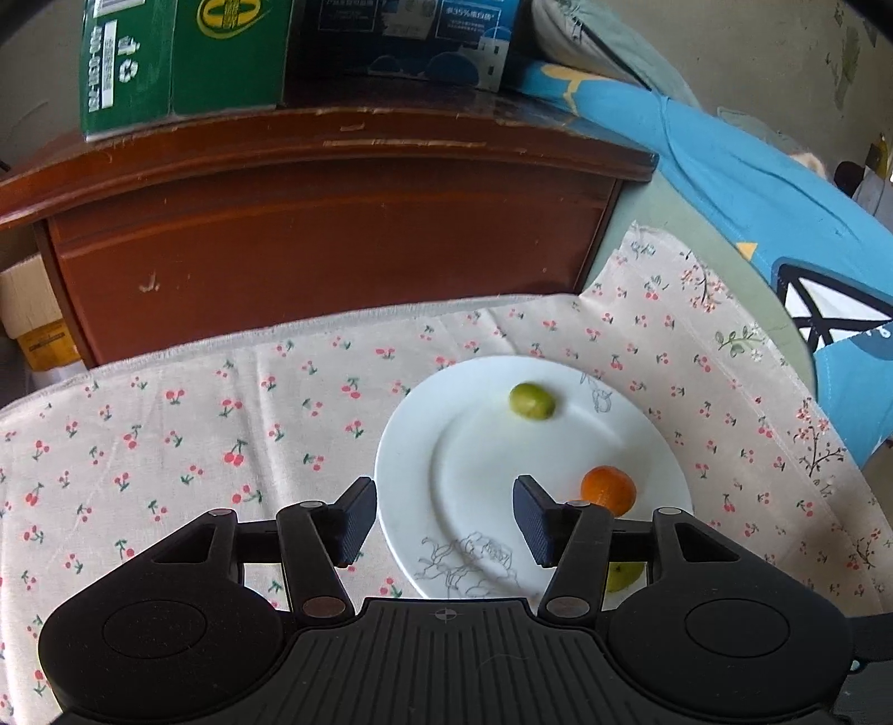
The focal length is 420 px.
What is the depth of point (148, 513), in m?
0.182
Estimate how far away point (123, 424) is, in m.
0.213
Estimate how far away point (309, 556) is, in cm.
7.5
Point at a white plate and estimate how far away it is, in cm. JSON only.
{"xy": [454, 449], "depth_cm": 25.0}
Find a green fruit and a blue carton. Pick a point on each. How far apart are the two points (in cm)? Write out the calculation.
Green fruit: at (528, 399), depth: about 27.5 cm
Blue carton: at (447, 41), depth: about 34.0 cm
Difference in the image plane: about 38.9 cm
Depth difference = 34.0 - 27.5 = 6.5 cm
Total distance = sqrt(difference in the image plane^2 + depth difference^2) = sqrt(38.9^2 + 6.5^2) = 39.4 cm
